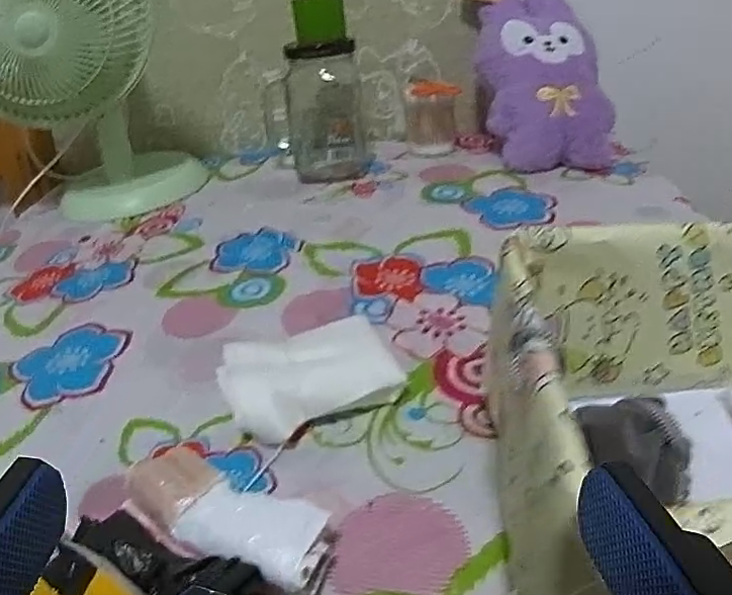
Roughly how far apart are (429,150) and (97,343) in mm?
423

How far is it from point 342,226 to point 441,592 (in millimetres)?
353

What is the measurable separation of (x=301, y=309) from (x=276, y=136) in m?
0.395

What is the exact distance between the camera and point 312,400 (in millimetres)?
296

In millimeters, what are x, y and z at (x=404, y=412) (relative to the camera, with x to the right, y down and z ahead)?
(20, 58, 312)

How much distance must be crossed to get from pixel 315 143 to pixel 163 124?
25.1 centimetres

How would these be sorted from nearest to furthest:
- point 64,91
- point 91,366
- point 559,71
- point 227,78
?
point 91,366, point 64,91, point 559,71, point 227,78

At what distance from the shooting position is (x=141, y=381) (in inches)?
13.80

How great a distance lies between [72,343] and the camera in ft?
1.285

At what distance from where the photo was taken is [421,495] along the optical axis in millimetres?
263

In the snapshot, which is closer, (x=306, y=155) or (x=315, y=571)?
(x=315, y=571)

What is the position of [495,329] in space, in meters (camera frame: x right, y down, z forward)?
(0.054, 0.013, 0.254)

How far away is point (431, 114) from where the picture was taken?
2.110ft

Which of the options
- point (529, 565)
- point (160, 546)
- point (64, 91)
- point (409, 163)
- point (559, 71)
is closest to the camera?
point (529, 565)

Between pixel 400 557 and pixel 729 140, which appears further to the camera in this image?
pixel 729 140

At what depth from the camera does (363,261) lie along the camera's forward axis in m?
0.459

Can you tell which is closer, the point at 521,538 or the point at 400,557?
the point at 521,538

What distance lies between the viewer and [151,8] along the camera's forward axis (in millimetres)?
488

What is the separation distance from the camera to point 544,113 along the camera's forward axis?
579mm

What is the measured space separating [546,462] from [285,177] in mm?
546

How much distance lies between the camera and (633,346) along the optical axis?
267 mm

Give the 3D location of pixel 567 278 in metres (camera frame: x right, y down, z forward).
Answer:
(0.086, -0.008, 0.255)

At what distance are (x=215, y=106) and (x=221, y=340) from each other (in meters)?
0.437
